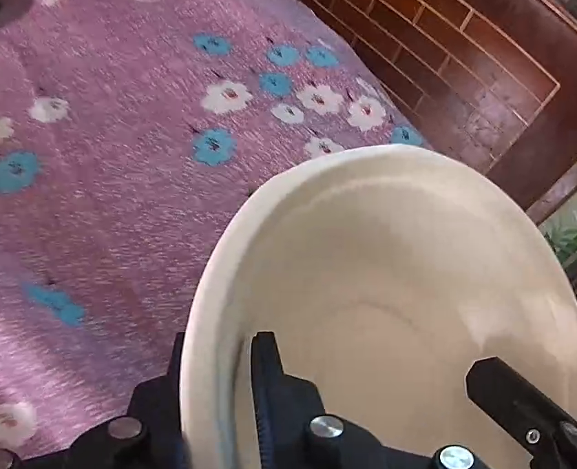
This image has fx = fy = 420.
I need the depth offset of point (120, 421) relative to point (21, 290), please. about -57 millimetres
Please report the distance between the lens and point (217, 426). about 80 millimetres
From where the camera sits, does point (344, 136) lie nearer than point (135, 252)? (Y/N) N
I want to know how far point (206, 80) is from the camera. about 217 millimetres
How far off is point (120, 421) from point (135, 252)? about 92 millimetres
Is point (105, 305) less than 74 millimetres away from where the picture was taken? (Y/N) N
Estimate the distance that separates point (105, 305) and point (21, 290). about 32 millimetres
